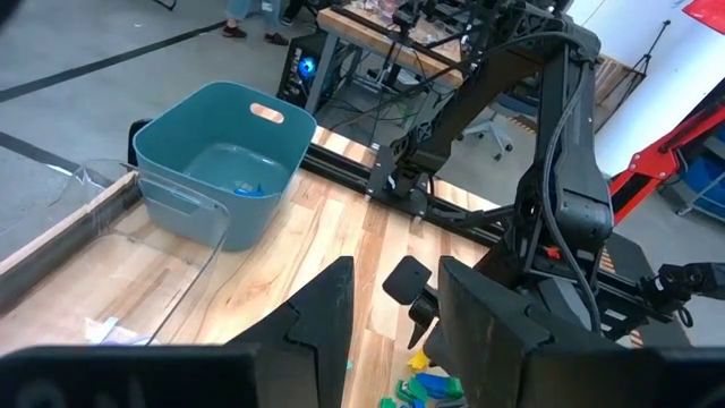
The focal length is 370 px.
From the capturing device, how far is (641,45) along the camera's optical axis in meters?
3.912

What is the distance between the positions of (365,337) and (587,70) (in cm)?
39.7

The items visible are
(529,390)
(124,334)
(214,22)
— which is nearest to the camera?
(529,390)

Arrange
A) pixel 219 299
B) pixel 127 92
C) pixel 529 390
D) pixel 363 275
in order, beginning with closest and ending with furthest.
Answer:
1. pixel 529 390
2. pixel 219 299
3. pixel 363 275
4. pixel 127 92

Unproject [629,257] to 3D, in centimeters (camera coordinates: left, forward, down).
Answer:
(-209.1, 287.0, 39.8)

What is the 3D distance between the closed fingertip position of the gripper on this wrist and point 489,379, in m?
0.042

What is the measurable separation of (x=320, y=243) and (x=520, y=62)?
14.80 inches

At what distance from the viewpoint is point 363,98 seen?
9.218ft

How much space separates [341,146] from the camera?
2.698 ft

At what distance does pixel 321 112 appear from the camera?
240.8cm

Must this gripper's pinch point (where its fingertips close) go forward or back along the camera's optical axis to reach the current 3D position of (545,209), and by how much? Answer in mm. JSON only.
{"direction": "forward", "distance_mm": 193}

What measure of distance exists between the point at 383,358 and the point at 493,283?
1.377 feet

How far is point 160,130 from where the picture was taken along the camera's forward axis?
480mm

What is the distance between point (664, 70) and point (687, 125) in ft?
13.850

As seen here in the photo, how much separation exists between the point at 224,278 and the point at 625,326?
2.705 feet

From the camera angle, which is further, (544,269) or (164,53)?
(164,53)

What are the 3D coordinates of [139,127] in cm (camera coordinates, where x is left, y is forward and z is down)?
(34.6, 55.9, -12.3)

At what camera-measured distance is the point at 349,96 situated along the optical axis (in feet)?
8.932

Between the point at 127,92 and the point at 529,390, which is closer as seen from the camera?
the point at 529,390

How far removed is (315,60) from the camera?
89.27 inches

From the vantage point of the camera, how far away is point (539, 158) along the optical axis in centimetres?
33.3

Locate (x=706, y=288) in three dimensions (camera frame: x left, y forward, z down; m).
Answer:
(-0.641, 0.681, 0.152)

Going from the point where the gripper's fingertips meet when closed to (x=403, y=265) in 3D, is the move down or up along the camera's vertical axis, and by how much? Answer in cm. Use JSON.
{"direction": "down", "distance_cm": 5.5}

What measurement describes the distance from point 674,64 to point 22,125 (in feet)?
16.565

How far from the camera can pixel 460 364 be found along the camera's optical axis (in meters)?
0.088

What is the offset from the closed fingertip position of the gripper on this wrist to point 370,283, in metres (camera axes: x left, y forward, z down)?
(0.001, 0.447, 0.097)

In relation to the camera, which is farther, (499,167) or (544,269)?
(499,167)
